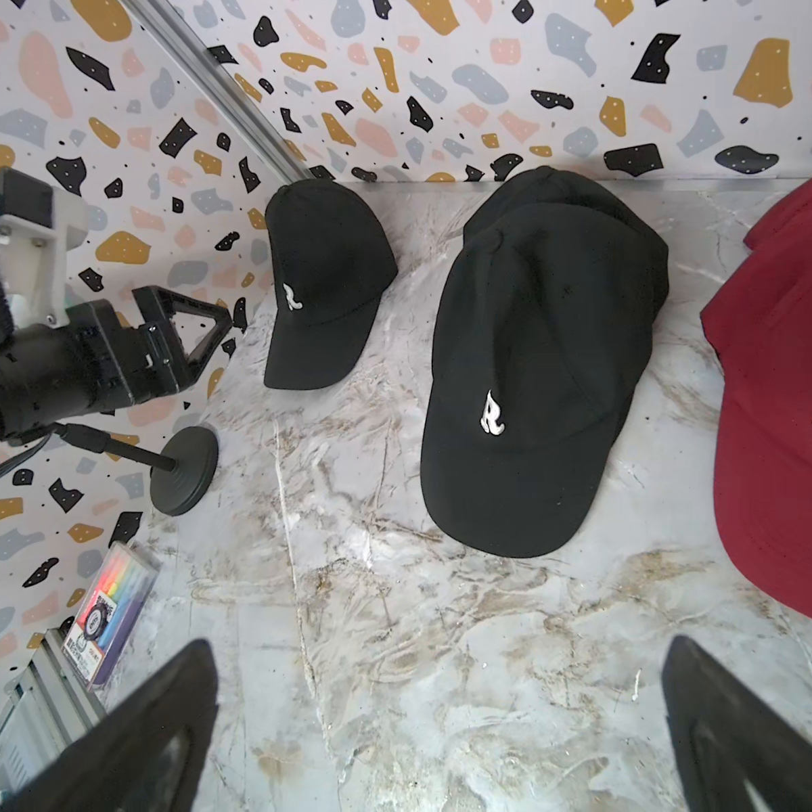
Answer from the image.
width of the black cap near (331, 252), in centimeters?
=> About 13.7 cm across.
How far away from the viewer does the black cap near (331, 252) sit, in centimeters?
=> Around 52.5 cm.
